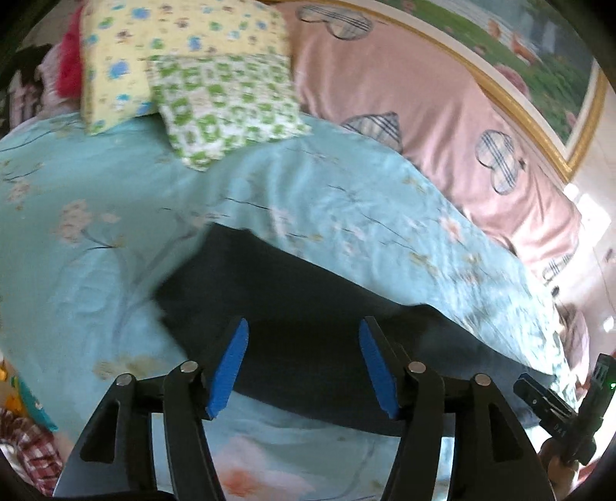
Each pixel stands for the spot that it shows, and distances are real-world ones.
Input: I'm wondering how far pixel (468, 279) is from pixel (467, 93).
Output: approximately 48.7cm
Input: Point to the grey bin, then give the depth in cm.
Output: I'd need a view that shows the grey bin, and this one doesn't.
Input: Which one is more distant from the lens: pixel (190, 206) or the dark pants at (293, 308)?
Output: pixel (190, 206)
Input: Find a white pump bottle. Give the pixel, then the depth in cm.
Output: I can't tell, because I don't see any white pump bottle.
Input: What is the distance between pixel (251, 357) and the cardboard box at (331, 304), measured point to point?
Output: I can't tell, because I don't see any cardboard box.
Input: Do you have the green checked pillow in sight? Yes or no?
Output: yes
